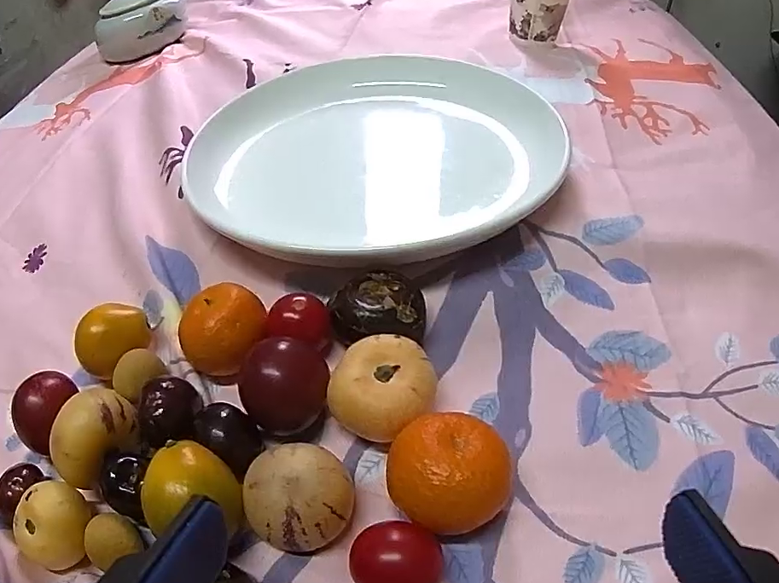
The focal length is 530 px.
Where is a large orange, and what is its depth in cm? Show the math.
Location: (446, 462)
Edges: (386, 473), (511, 473)
Size in the image = 511 − 386 = 125 px
Real size ≈ 4.4 cm
Depth = focal length × real size / size in the image = 530 × 4.4 / 125 = 18.7 cm
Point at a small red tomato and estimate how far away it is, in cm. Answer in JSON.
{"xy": [394, 558], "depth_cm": 16.7}
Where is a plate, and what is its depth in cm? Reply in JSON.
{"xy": [366, 158], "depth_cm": 34.1}
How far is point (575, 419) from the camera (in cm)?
22.7
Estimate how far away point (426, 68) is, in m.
0.392
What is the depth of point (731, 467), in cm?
20.5
